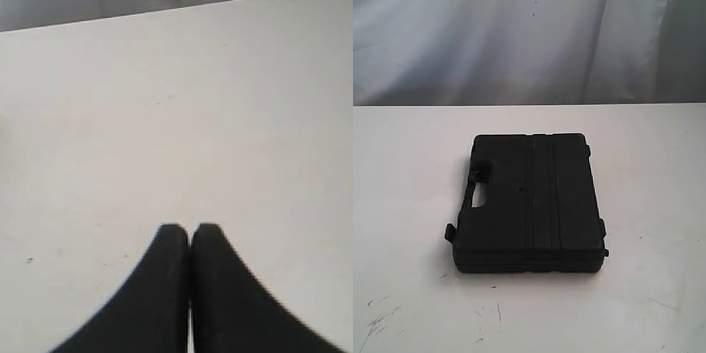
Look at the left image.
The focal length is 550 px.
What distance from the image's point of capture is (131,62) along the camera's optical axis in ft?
1.835

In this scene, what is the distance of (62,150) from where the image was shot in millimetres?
458

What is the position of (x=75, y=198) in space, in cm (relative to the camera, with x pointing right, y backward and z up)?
(-7.5, -41.0, -1.6)

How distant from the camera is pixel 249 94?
1.595 feet

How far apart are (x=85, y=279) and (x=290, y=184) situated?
0.154 metres

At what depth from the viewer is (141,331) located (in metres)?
0.076

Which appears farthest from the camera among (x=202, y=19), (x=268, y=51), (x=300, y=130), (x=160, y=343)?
(x=202, y=19)

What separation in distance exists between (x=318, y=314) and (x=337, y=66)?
0.893 feet

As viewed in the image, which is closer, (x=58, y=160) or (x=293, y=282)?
(x=293, y=282)

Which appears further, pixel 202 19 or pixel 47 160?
pixel 202 19

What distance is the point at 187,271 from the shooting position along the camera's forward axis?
0.331ft

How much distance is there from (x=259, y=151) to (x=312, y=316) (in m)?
0.150

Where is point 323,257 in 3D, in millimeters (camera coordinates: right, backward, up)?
(89, -337, -49)

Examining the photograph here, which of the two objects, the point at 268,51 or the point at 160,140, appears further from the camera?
the point at 268,51

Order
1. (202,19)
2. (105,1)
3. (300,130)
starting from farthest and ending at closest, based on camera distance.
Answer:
(105,1) > (202,19) > (300,130)

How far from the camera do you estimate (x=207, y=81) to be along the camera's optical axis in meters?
0.512

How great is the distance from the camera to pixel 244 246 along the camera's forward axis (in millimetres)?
352

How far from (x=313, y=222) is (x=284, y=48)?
0.790ft

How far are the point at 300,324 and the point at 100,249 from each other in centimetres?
29.8

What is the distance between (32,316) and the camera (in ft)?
1.096

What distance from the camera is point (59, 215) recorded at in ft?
1.308

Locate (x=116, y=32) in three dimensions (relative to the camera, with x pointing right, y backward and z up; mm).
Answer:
(-68, -618, 163)

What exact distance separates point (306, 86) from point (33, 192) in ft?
0.818
